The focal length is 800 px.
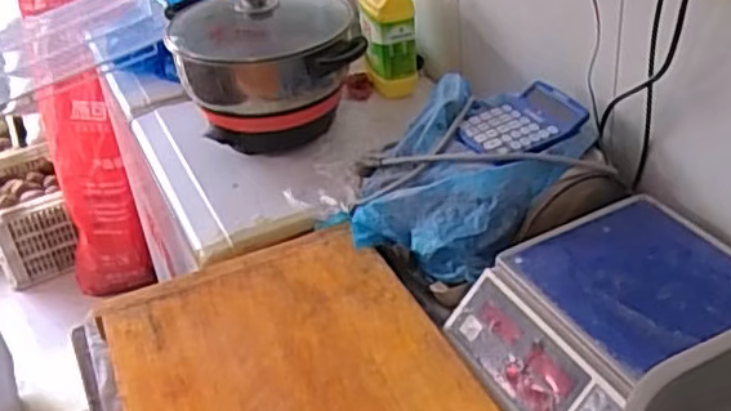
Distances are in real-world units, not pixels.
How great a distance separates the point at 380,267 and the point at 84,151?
1.410 meters

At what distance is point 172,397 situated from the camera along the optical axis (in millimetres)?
891

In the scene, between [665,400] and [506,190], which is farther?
[506,190]

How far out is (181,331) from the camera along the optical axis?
97.5 cm

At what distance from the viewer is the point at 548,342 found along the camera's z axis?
33.62 inches

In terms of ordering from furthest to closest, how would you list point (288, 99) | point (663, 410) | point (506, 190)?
point (288, 99) > point (506, 190) > point (663, 410)

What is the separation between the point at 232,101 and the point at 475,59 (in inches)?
16.62

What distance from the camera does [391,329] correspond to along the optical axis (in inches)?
37.12

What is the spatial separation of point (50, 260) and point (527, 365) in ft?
6.477

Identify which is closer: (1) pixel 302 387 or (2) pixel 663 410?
(2) pixel 663 410

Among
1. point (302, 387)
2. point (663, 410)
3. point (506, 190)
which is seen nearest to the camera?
point (663, 410)

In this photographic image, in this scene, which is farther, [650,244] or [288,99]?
[288,99]

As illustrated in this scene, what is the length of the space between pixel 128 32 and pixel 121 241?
31.54 inches

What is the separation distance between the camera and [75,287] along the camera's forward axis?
2496 millimetres

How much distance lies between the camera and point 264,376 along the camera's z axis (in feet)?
2.939

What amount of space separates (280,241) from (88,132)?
124.4cm

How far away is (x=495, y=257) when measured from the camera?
0.948 metres

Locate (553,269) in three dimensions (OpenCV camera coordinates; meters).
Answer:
(0.212, 0.073, 0.896)

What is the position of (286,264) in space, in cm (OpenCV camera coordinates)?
(-10.5, 7.9, 107.6)

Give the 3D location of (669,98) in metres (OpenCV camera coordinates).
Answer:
(0.358, -0.126, 0.930)

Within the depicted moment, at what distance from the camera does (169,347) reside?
0.953 metres

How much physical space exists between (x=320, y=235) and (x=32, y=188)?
167.8cm

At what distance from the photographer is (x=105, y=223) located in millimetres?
2307
